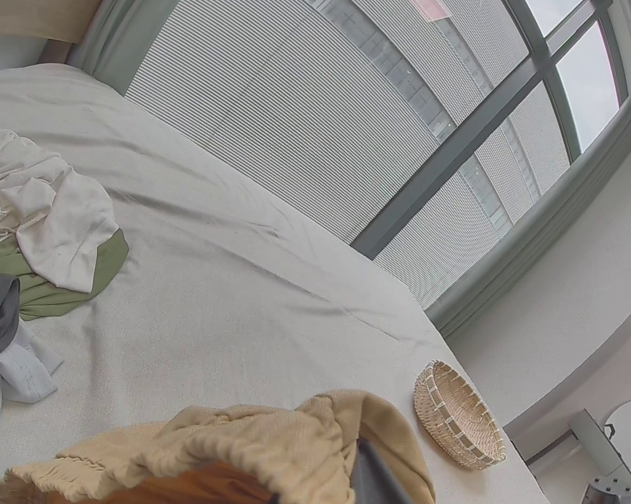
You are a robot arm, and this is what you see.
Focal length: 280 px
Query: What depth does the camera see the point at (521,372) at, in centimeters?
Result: 140.9 cm.
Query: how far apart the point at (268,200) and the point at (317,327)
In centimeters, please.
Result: Best guess: 60.8 cm.
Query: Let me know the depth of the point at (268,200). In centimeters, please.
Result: Estimated at 99.1 cm.
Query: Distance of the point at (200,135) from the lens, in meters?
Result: 1.064 m.
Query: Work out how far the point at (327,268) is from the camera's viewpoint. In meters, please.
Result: It's 0.838 m away.
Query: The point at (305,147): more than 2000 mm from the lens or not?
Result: no
